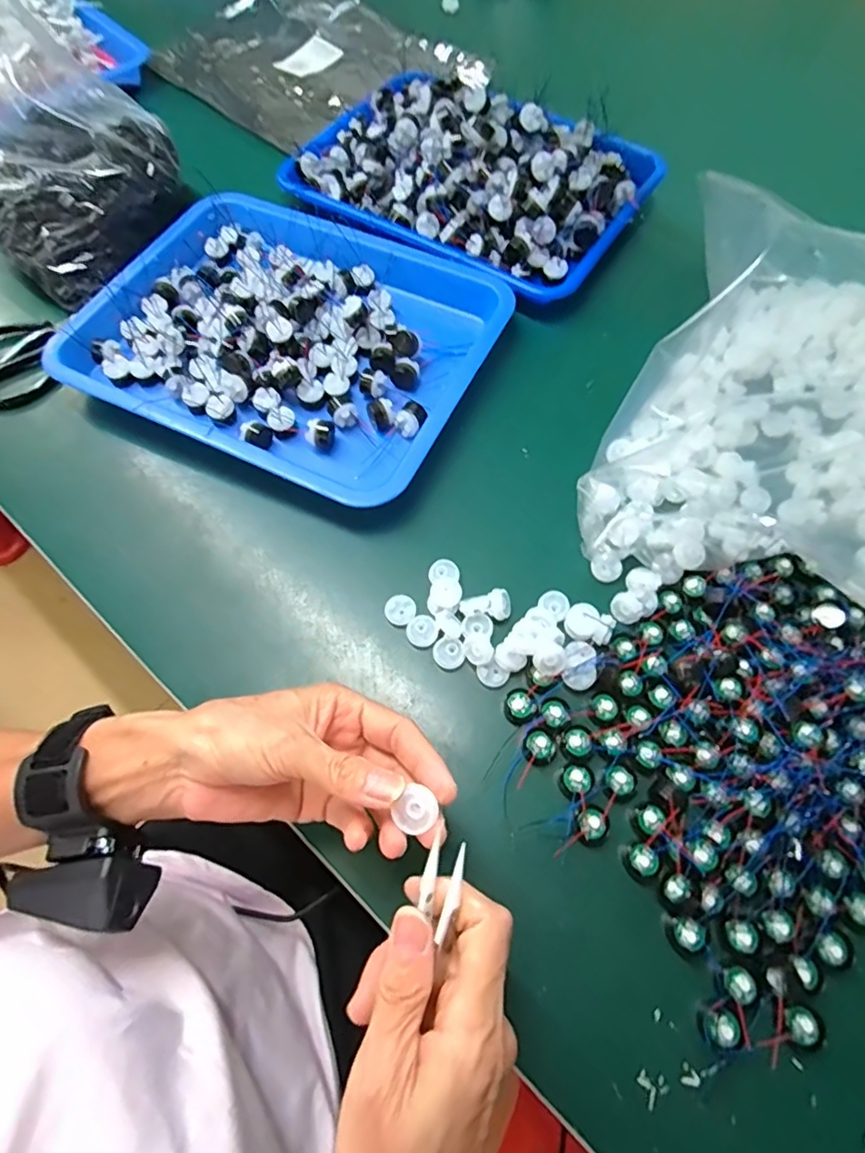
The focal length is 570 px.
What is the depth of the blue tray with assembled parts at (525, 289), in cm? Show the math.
Endpoints: (276, 177), (666, 165)
Actual size: about 38.1 cm
Size in the image = sqrt((666 - 276)^2 + (177 - 165)^2) = 390 px
Distance from the camera = focal length * actual size / size in the image = 570 * 38.1 / 390 = 55.7 cm
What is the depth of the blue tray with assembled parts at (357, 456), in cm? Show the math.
Endpoints: (122, 270), (454, 411)
Actual size: about 30.3 cm
Size in the image = sqrt((454 - 122)^2 + (411 - 270)^2) = 361 px
Distance from the camera = focal length * actual size / size in the image = 570 * 30.3 / 361 = 47.8 cm
